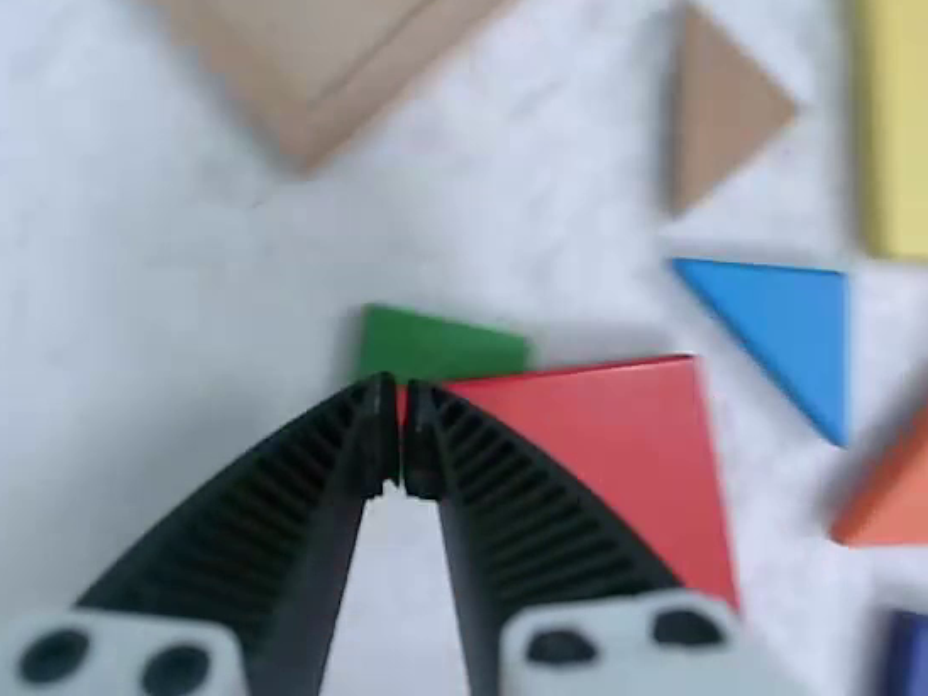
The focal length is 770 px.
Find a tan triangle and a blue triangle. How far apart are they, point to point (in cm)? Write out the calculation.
Tan triangle: pixel (720, 105), depth ≈ 17.6 cm
Blue triangle: pixel (788, 331), depth ≈ 16.8 cm
Difference in the image plane ≈ 5.2 cm
Depth difference = 17.6 − 16.8 = 0.8 cm
Total distance = √(difference in the image plane² + depth difference²) = √(5.2² + 0.8²) = 5.3 cm
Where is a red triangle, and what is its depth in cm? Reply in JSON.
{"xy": [602, 461], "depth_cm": 16.6}
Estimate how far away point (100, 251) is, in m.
0.195
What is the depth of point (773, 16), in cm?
18.1
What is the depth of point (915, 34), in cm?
17.0
